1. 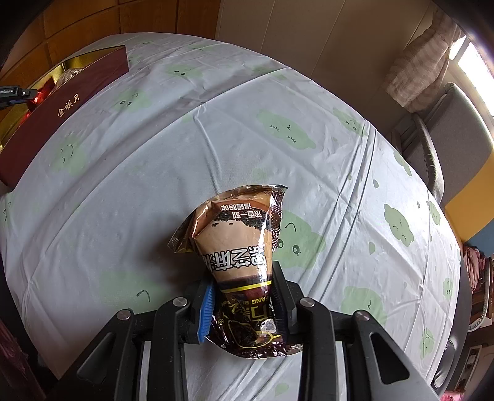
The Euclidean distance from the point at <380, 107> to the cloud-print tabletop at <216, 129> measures 114.2 cm.
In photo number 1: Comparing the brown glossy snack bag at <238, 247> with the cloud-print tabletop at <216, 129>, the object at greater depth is the cloud-print tabletop.
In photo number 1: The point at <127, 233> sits 11.6 cm from the camera.
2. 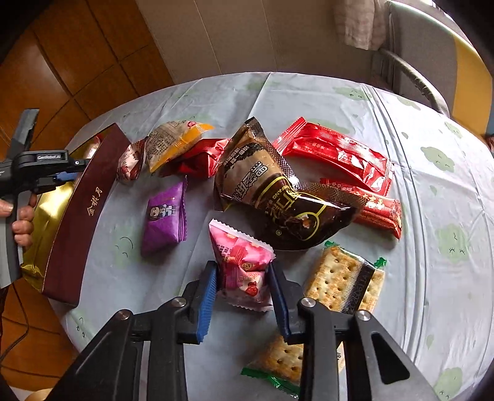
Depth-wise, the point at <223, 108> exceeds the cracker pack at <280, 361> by 16.5 cm.
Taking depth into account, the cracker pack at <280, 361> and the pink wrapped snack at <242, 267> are 6.0 cm apart.
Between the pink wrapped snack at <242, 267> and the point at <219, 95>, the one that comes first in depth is the pink wrapped snack at <242, 267>.
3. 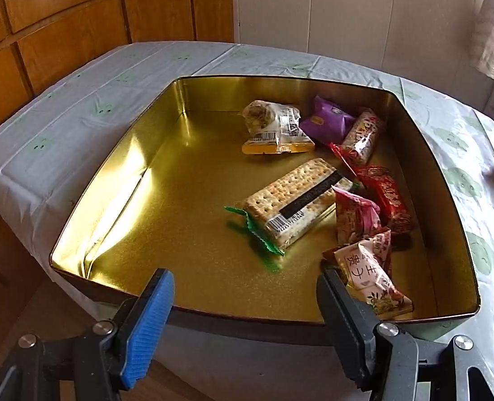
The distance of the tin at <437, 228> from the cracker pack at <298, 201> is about 11.7 cm.
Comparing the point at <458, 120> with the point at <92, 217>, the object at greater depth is the point at <458, 120>.
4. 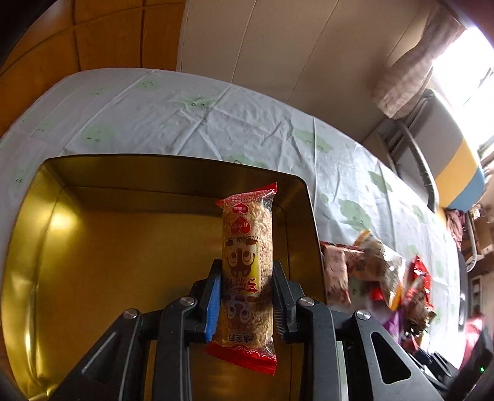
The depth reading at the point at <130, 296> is 12.8 cm.
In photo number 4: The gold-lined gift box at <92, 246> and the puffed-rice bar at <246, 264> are 14.8 cm apart.
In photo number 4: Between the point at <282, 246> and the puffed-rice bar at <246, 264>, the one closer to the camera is the puffed-rice bar at <246, 264>.
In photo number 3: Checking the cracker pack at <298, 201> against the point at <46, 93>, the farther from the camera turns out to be the point at <46, 93>.
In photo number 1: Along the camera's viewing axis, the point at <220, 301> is 9.3 cm out.
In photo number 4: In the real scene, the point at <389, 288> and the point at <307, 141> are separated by 22.9 cm, point to point.
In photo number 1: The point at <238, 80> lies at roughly 21.6 cm from the camera.
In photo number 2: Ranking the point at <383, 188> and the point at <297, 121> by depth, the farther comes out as the point at <297, 121>.
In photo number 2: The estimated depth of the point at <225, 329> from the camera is 11.2 cm.
